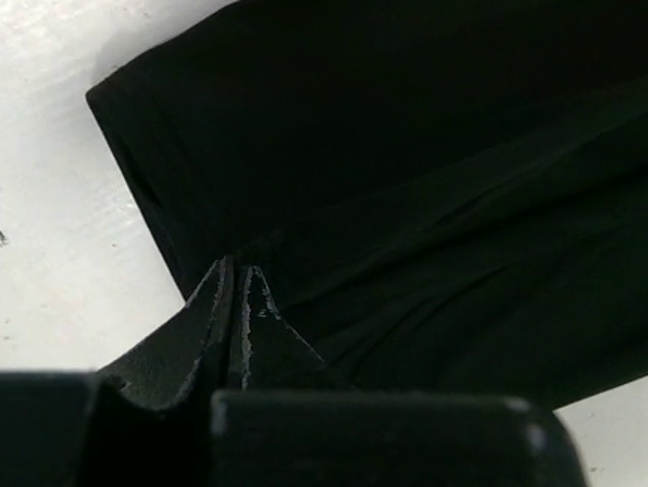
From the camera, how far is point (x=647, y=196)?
25.0cm.
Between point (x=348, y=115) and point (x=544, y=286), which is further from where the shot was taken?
Point (x=544, y=286).
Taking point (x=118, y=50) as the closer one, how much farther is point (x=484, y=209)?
5.4cm.
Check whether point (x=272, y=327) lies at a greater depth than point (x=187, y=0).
No.
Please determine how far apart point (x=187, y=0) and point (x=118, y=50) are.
2.8cm.
